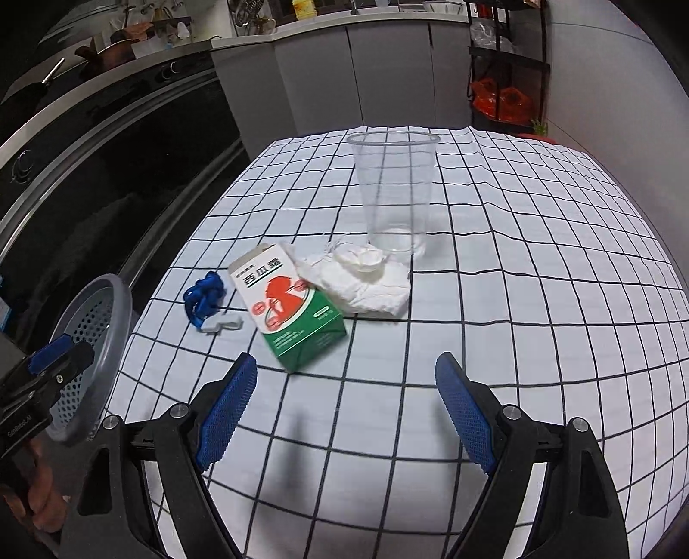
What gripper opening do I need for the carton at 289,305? Looks like 4.9 cm.
